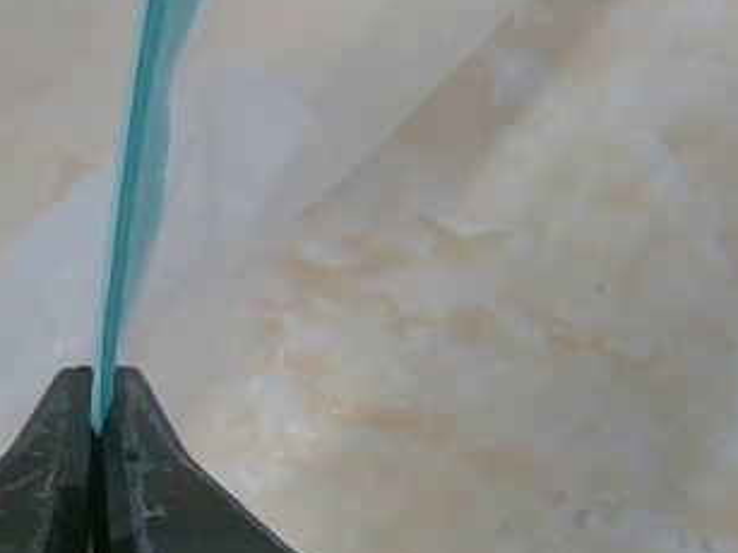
Prompt: What's the distance to the spot at pixel (270, 253) from the camera position?
Response: 344 millimetres

Prompt: Work out how far the spot at pixel (318, 54) is from the camera's viewpoint.
Response: 365 millimetres

Prompt: What's the depth to the spot at pixel (546, 371)?
Response: 300 millimetres

Prompt: The spot at pixel (534, 506) vs the spot at pixel (99, 270): is the first one nearer the camera? (yes/no)
Response: yes

Prompt: How far away from the viewer does the spot at pixel (143, 501) sit?
Response: 93 millimetres

